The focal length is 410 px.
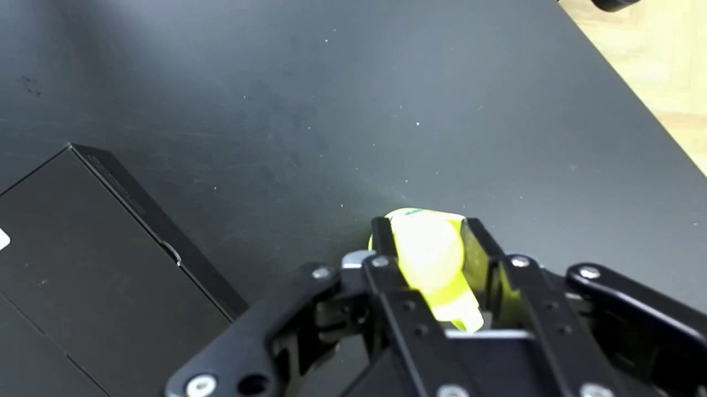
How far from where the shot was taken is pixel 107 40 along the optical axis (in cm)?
35.1

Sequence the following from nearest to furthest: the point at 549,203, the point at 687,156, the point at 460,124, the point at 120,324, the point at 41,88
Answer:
the point at 120,324, the point at 41,88, the point at 460,124, the point at 549,203, the point at 687,156

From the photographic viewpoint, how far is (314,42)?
1.281 ft

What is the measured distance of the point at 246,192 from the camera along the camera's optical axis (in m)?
0.38

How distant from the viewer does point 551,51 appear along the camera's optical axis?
448mm

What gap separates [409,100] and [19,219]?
1.102 ft

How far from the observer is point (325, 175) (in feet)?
1.31

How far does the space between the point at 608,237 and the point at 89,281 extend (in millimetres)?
520

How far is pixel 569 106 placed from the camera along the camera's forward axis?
0.46 meters

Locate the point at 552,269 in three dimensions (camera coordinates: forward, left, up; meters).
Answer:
(0.461, -0.224, -0.079)

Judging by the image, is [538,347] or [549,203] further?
[549,203]

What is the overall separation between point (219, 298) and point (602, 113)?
0.45 m

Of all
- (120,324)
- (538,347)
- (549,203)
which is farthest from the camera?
(549,203)

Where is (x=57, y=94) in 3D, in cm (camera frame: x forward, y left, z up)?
(34.4, 25.3, 9.0)

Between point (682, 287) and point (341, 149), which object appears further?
point (682, 287)

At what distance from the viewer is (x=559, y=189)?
45.8 cm

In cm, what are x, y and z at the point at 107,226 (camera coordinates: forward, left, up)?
(28.8, 17.6, -1.8)

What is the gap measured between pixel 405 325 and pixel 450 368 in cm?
1.7

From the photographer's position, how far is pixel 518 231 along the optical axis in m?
0.45

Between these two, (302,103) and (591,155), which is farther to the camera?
(591,155)

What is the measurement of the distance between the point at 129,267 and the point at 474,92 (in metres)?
0.36

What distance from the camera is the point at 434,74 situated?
0.42 metres

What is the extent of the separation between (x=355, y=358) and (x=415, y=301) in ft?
1.13
